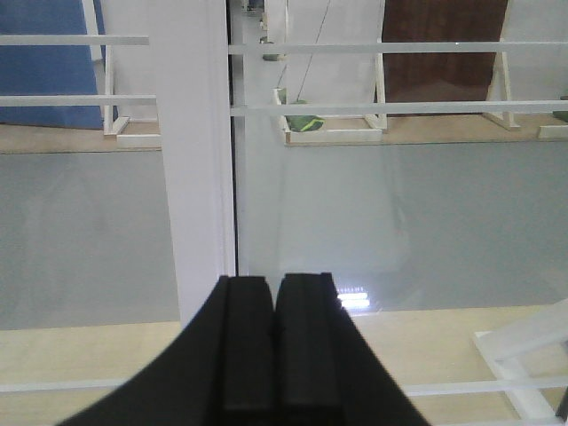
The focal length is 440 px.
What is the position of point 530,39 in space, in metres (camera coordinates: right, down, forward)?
(0.281, -0.169, 0.484)

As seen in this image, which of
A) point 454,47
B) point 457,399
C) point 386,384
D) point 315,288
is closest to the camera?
point 386,384

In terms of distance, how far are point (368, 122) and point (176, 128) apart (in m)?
0.223

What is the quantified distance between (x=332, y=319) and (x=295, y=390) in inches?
0.85

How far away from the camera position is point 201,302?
619 millimetres

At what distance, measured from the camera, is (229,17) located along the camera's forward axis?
0.462 m

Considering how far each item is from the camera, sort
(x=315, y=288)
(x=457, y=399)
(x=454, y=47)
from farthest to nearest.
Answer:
(x=457, y=399), (x=454, y=47), (x=315, y=288)

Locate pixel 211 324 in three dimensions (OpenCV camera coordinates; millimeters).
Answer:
(-13, 26, 90)

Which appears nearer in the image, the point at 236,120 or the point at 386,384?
the point at 386,384

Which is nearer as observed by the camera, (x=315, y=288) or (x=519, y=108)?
(x=315, y=288)

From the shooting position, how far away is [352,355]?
0.082 meters

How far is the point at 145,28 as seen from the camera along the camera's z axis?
45.2 centimetres

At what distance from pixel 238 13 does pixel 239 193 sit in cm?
21.5

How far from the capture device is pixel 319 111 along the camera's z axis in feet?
1.676

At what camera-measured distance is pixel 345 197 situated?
57.5cm

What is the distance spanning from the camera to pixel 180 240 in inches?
22.43

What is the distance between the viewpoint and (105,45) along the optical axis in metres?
0.480

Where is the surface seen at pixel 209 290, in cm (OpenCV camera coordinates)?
(-8.9, 13.3, 60.8)

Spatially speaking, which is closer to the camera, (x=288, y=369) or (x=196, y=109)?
(x=288, y=369)

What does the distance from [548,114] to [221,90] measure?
385 millimetres

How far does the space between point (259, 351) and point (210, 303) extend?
2.0 cm

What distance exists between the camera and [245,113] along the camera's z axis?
521 mm
